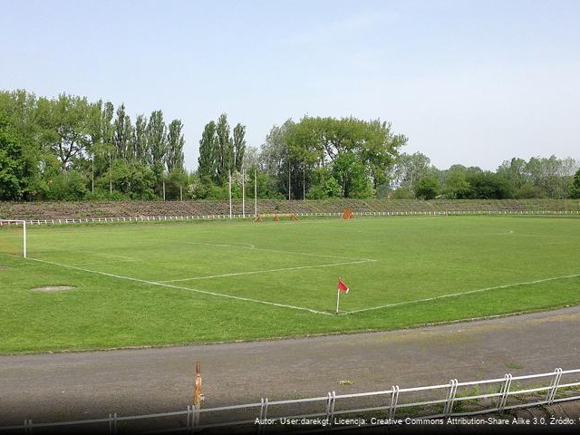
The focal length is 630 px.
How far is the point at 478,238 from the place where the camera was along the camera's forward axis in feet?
179

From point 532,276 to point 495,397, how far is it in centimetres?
2124

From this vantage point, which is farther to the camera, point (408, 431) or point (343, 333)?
point (343, 333)

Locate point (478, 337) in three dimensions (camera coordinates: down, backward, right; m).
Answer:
(3.36, -17.62, 5.27)

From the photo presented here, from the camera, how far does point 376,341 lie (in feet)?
56.9

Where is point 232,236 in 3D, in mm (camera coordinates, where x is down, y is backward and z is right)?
(1791, -58113, -5268)

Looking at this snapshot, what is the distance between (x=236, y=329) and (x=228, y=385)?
224 inches

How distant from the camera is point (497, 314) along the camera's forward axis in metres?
20.8

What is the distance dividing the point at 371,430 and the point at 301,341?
8.39 metres

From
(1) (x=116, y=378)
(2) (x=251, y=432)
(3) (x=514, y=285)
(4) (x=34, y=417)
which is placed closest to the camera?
(2) (x=251, y=432)

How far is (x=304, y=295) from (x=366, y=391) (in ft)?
40.8

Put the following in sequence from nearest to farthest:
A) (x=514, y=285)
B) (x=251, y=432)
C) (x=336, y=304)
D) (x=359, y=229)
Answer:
1. (x=251, y=432)
2. (x=336, y=304)
3. (x=514, y=285)
4. (x=359, y=229)

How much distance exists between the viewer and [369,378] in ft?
44.3

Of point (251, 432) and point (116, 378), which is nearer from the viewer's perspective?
point (251, 432)

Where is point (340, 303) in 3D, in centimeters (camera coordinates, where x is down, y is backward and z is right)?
(313, -2306, 184)

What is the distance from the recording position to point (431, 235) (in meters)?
59.8

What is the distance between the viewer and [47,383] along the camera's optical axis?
13.1 meters

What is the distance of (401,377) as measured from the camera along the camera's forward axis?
1357 centimetres

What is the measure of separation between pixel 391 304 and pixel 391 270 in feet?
32.7

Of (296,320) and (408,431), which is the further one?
(296,320)

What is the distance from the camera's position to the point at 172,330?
18648mm

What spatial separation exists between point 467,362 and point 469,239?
4024cm

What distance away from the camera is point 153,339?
57.3 feet
